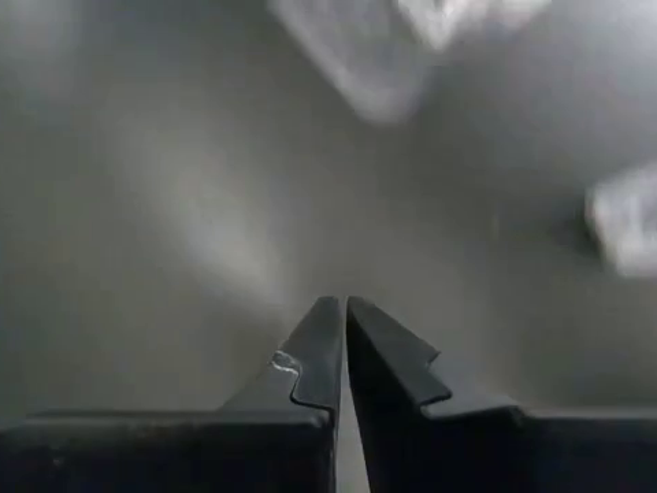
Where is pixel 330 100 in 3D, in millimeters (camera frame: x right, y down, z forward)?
(1, -92, 279)

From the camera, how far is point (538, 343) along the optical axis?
266 mm

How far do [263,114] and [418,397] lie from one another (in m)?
0.245

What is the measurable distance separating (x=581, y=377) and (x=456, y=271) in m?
0.094

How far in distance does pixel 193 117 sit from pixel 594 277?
0.864ft

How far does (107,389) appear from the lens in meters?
0.255

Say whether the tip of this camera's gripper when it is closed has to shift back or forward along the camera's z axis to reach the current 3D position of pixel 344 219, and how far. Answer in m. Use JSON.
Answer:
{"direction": "forward", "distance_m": 0.161}

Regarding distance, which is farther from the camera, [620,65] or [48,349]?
[620,65]

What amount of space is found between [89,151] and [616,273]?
331mm

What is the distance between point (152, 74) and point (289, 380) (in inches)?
10.66

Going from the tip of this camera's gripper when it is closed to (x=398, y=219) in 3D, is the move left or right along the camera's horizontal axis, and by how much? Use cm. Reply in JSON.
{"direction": "right", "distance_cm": 3.7}

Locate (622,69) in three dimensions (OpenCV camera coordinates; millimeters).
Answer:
(186, -113, 287)

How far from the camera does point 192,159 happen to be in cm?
27.2

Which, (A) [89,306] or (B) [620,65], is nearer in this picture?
(A) [89,306]

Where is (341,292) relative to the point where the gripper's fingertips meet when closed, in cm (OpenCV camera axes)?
(0.2, 0.9, 15.6)

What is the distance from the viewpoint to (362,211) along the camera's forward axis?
27.2cm

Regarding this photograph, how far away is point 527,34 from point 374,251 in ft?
0.562

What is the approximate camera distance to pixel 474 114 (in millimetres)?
280

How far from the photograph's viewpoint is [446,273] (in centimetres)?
26.9

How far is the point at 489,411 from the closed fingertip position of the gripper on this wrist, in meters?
0.059

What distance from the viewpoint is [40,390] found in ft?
0.832

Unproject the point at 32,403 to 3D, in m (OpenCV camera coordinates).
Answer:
(-0.175, 0.092, 0.253)

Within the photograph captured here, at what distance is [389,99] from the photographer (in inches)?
10.98

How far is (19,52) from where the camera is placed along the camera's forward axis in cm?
27.7
